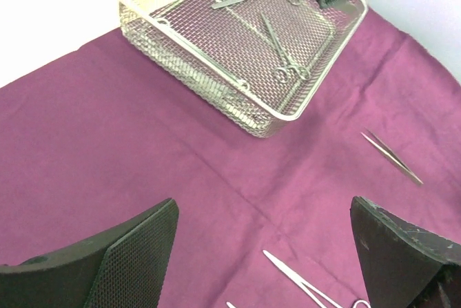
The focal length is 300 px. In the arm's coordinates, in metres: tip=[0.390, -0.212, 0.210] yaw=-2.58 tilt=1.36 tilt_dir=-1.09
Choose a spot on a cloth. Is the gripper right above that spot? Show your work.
Cloth: at (97, 141)
Where the gripper would land: (199, 262)
Gap right in the picture ≈ -0.121 m
Gap up in the picture ≈ 0.113 m
Picture right, in the arm's axes = (cos(yaw), sin(yaw)) = (cos(-2.58), sin(-2.58)) = (-0.846, -0.533)
Picture up, in the arm's axes = (-sin(yaw), cos(yaw)) = (0.533, -0.846)
Move = gap right × picture right + gap up × picture up = -0.121 × (-0.846, -0.533) + 0.113 × (0.533, -0.846) = (0.163, -0.031) m
Goal = tip + move = (0.390, -0.212) + (0.163, -0.031) = (0.553, -0.243) m
Distance to move = √(0.163² + (-0.031)²) = 0.166 m
Lined up (within 0.02 m)? 0.166 ≥ 0.02, so no
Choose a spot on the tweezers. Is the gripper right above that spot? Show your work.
Tweezers: at (382, 146)
Where the gripper would land: (199, 262)
Gap right in the picture ≈ 0.280 m
Gap up in the picture ≈ 0.203 m
Picture right, in the arm's axes = (cos(yaw), sin(yaw)) = (cos(-2.58), sin(-2.58)) = (-0.846, -0.533)
Picture up, in the arm's axes = (-sin(yaw), cos(yaw)) = (0.533, -0.846)
Move = gap right × picture right + gap up × picture up = 0.280 × (-0.846, -0.533) + 0.203 × (0.533, -0.846) = (-0.129, -0.321) m
Goal = tip + move = (0.390, -0.212) + (-0.129, -0.321) = (0.261, -0.533) m
Distance to move = √((-0.129)² + (-0.321)²) = 0.346 m
Lined up (within 0.02 m)? 0.346 ≥ 0.02, so no
